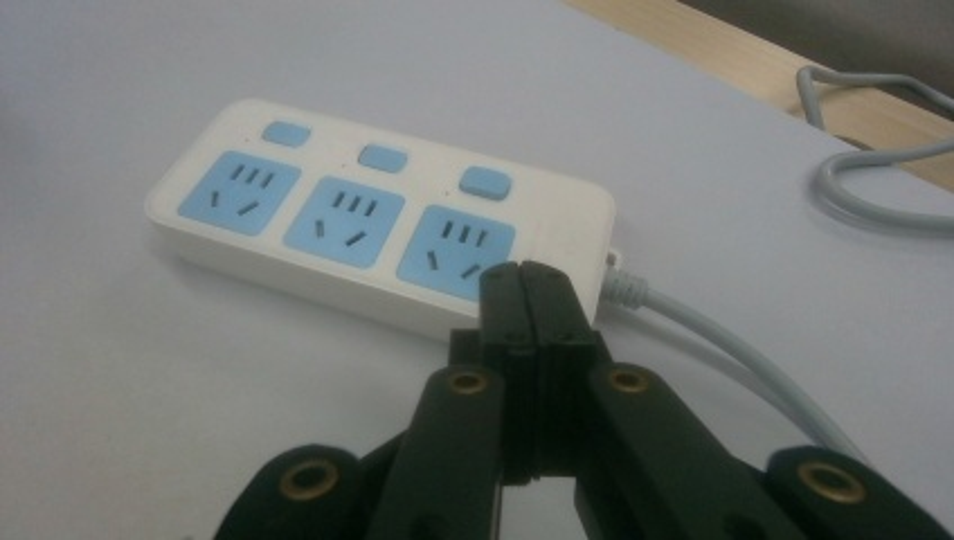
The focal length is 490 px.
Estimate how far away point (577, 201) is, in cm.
18.5
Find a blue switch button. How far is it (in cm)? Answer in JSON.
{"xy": [484, 183], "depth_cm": 18.5}
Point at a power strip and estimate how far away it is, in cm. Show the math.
Position in the image: (345, 212)
Edges: (169, 171), (600, 283)
Apparent size = √((600 - 169)² + (283 - 171)²) = 445 px
Actual size ≈ 16.5 cm
Depth = focal length × actual size / apparent size = 490 × 16.5 / 445 = 18.2 cm
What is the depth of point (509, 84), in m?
0.265
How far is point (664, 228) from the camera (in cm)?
21.9
